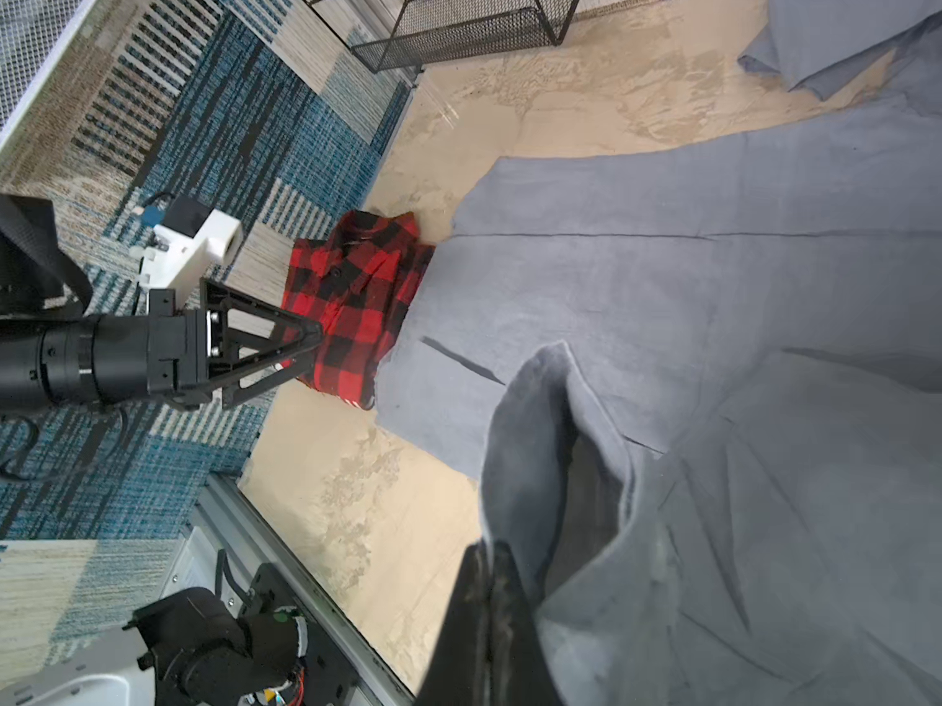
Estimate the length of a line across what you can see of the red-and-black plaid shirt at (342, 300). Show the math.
Actual size ≈ 24.7 cm
Opposite edges: (308, 385), (376, 216)
Apparent size = √((376 - 308)² + (385 - 216)²) = 182 px
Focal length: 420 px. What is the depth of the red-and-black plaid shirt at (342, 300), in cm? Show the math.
Depth = focal length × actual size / apparent size = 420 × 24.7 / 182 = 57.0 cm
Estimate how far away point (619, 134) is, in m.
0.439
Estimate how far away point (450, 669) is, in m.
0.062
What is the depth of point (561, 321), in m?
0.405
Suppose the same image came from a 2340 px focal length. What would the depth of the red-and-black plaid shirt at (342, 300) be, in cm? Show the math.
Depth = focal length × actual size / apparent size = 2340 × 24.7 / 182 = 317.6 cm
